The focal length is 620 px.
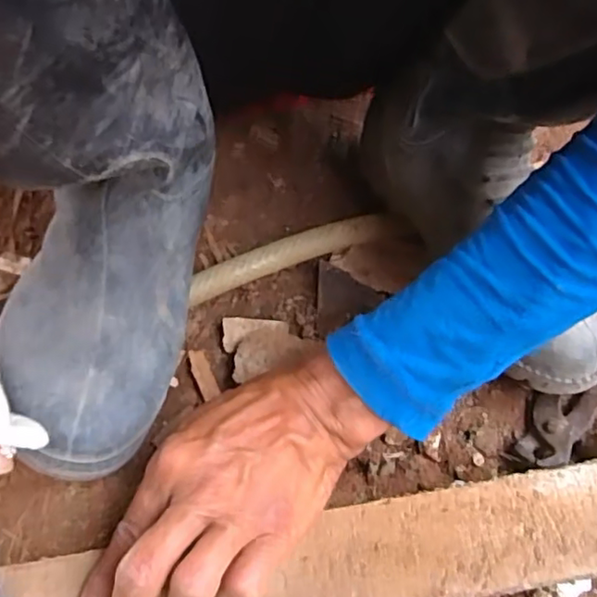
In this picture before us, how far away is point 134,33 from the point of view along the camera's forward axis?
27.2 cm

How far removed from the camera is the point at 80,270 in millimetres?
358

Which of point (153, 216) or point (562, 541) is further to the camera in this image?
point (153, 216)

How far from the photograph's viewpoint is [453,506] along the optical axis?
314 millimetres

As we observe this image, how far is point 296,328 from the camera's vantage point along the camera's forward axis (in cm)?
42.5

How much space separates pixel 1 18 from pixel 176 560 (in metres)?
0.212

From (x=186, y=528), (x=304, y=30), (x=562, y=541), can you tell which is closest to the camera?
(x=186, y=528)

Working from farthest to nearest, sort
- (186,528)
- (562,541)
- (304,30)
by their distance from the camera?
(304,30) > (562,541) > (186,528)

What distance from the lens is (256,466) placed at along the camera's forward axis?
11.28 inches

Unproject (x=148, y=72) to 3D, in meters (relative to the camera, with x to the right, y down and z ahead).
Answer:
(-0.066, -0.097, 0.294)

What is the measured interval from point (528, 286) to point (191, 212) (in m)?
0.206

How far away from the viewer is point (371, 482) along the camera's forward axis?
35.9 cm

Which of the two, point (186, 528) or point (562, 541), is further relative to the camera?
point (562, 541)

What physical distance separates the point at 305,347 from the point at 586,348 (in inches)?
6.50

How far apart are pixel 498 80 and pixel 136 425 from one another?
0.272 m

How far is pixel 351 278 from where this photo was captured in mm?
443

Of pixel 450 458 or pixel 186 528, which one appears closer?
pixel 186 528

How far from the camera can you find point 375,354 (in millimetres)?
298

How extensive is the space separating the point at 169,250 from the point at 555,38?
9.03 inches

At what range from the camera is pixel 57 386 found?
340 mm

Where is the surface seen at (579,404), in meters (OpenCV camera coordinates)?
(0.181, 0.070, 0.386)

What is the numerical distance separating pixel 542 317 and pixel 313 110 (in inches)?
12.74

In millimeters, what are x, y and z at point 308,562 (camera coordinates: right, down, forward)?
(5, 136, 299)
